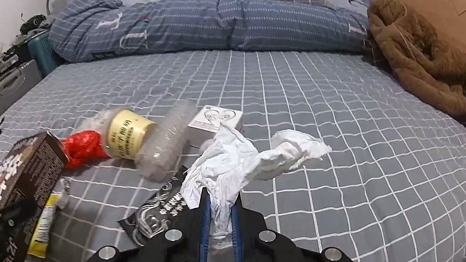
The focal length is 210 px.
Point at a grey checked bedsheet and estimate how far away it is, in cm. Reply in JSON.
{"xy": [400, 194], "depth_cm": 23.1}
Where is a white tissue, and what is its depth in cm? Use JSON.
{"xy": [231, 162], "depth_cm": 14.0}
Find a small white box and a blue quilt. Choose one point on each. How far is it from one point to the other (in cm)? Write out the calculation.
Small white box: pixel (204, 125), depth ≈ 32.4 cm
Blue quilt: pixel (96, 27), depth ≈ 80.2 cm
Difference across the image ≈ 79.9 cm
Depth difference = 80.2 − 32.4 = 47.8 cm
Total distance = √(difference across the image² + depth difference²) = √(79.9² + 47.8²) = 93.1 cm
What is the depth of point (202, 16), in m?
0.71
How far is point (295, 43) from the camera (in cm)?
74.5
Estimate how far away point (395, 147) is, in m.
0.31
